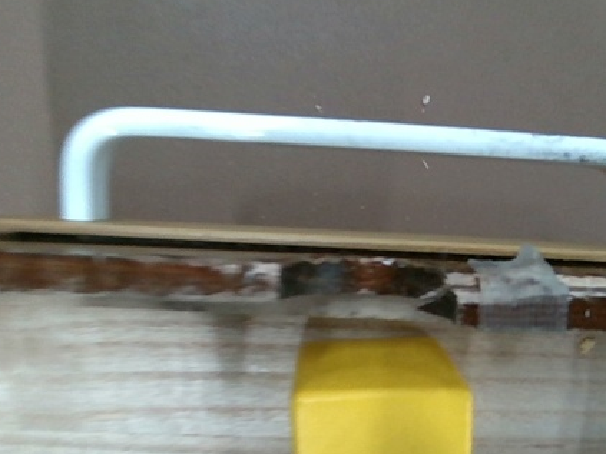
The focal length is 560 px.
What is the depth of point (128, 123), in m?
0.143
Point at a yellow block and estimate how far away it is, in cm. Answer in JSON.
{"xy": [383, 410], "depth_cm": 14.3}
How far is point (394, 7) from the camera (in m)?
0.270
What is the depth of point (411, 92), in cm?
28.2
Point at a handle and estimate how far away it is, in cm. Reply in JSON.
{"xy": [86, 158], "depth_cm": 14.4}
